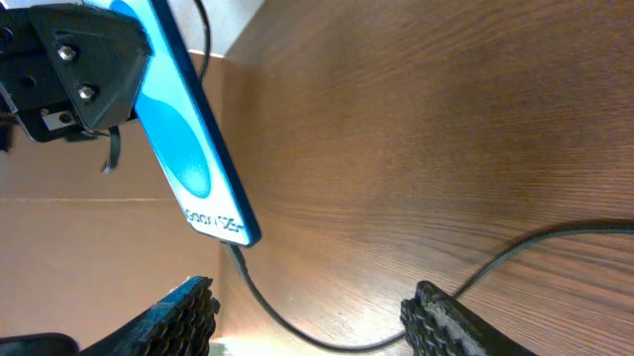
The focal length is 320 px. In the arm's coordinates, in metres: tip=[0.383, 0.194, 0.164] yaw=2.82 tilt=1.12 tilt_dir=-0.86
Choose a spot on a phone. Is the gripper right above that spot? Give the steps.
Phone: pixel (172, 108)
Spot straight below the gripper: (583, 248)
Offset right in the picture ≈ -0.078 m
Offset up in the picture ≈ 0.070 m
Picture right, in the arm's axes = (cos(yaw), sin(yaw)) = (cos(2.82), sin(2.82)) = (-0.949, 0.316)
Picture up, in the arm's axes = (-sin(yaw), cos(yaw)) = (-0.316, -0.949)
Move = offset right × picture right + offset up × picture up = -0.078 × (-0.949, 0.316) + 0.070 × (-0.316, -0.949) = (0.052, -0.091) m
Goal = tip + move = (0.383, 0.194) + (0.052, -0.091) = (0.435, 0.103) m
Length of the move = √(0.052² + (-0.091)²) = 0.105 m
Lined up (within 0.02 m)? 0.105 ≥ 0.02, so no
